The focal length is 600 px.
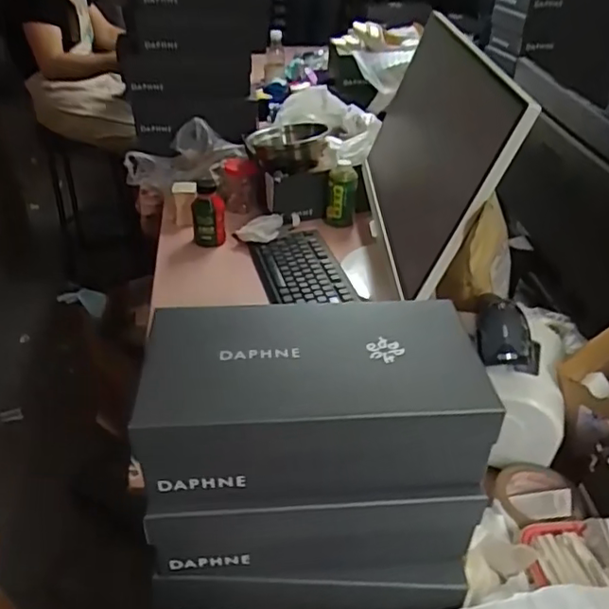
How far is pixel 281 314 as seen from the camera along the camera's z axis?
0.562 meters

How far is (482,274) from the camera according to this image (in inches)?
33.96

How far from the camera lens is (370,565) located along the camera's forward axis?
57.6 cm

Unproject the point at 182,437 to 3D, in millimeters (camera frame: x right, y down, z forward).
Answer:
(-96, 104, 470)

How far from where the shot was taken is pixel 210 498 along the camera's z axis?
51.7cm

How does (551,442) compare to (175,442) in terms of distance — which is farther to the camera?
(551,442)

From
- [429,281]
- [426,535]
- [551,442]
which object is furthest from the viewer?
[429,281]

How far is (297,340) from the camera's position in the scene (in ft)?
1.766

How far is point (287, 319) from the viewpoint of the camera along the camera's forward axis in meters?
0.553

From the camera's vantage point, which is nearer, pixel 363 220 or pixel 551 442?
pixel 551 442

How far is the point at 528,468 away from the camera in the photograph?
74.7 cm

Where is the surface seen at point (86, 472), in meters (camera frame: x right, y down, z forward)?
(-0.537, 0.414, 1.473)

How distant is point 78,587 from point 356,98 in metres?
1.376

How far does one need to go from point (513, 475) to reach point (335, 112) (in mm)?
1041

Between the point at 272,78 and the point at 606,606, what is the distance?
1.860 m

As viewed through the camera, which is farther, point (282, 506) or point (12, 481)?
point (12, 481)

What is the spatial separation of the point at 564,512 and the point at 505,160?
1.396ft

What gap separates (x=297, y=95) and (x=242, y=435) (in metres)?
1.159

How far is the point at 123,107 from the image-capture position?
1628mm

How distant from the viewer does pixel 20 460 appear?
1492mm

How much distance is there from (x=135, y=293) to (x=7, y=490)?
55.0 centimetres

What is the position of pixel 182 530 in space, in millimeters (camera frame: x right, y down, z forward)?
(-107, 198, 522)

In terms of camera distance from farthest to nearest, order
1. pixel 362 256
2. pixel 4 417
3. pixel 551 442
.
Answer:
pixel 4 417 → pixel 362 256 → pixel 551 442
